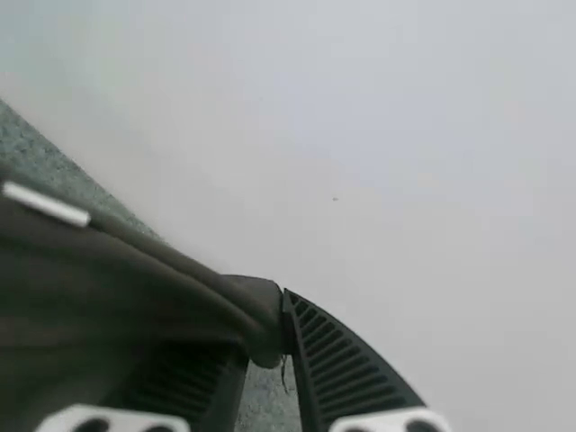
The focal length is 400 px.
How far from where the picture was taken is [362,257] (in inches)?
10.23

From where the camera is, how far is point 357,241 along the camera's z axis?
259 mm

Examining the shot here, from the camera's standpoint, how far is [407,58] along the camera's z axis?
0.828 feet

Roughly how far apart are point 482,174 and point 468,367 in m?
0.126

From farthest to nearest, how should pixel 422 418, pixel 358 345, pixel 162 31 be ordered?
pixel 162 31 → pixel 358 345 → pixel 422 418

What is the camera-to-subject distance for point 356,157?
25.6 centimetres

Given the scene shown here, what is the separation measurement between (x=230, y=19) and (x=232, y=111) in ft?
0.178

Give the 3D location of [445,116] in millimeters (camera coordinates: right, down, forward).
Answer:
(94, -63, 255)

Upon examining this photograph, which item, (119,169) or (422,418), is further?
(119,169)

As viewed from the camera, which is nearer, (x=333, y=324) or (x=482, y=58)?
(x=333, y=324)

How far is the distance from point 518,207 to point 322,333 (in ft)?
0.686

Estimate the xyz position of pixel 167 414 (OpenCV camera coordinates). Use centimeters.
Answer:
(-2.4, 3.7, 7.7)

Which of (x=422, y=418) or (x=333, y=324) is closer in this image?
(x=422, y=418)

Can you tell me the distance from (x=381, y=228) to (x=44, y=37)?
23.4cm

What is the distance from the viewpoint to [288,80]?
25.2 centimetres

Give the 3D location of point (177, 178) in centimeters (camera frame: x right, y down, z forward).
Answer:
(-7.4, -2.4, 25.4)

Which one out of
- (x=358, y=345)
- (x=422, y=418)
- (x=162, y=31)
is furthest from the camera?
(x=162, y=31)

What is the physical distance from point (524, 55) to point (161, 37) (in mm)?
223

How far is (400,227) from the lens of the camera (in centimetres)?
25.9

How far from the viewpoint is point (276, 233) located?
0.845 ft

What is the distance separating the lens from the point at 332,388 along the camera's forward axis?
8.6 cm

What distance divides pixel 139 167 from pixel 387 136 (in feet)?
0.514

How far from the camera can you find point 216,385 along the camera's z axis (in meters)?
0.087
